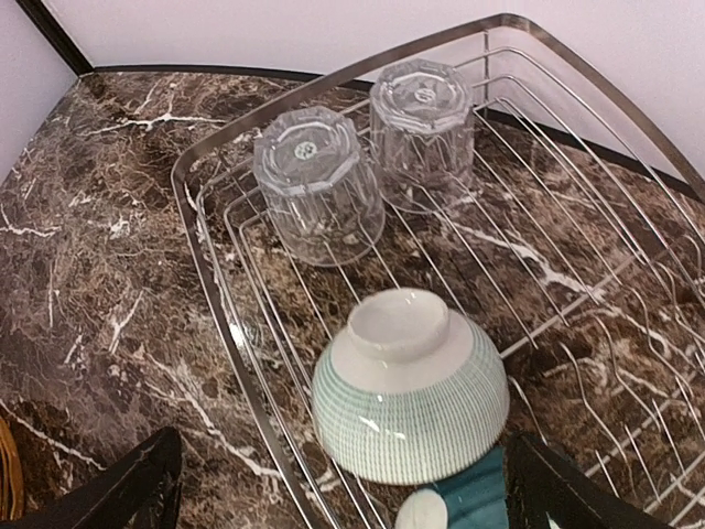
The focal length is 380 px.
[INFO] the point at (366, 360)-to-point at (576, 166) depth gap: 5.5 in
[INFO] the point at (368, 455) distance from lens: 6.1 in
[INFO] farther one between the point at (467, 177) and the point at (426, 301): the point at (467, 177)
